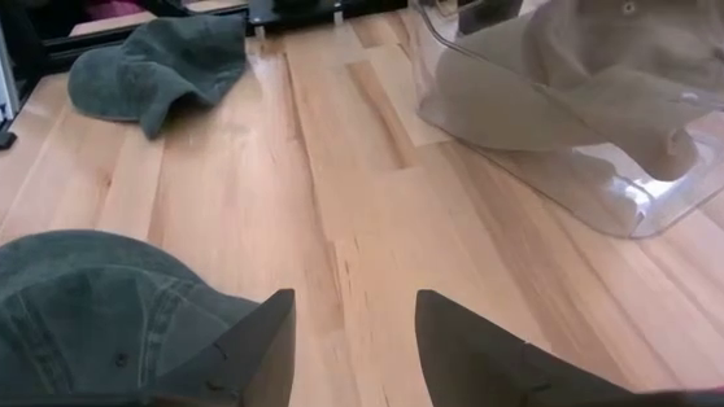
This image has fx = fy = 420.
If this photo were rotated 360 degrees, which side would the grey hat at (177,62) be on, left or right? Left.
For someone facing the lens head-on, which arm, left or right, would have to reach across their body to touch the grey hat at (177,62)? Left.
